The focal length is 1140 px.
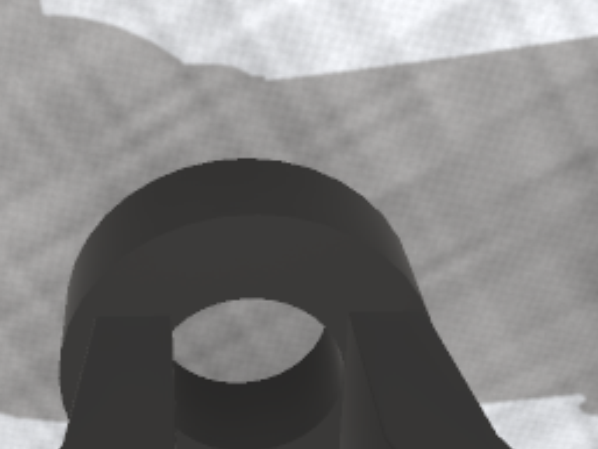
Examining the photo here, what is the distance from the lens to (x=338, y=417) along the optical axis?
0.199 meters

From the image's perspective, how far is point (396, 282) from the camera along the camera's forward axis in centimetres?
18.6

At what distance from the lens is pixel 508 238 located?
0.678 feet

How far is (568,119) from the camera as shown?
196 millimetres
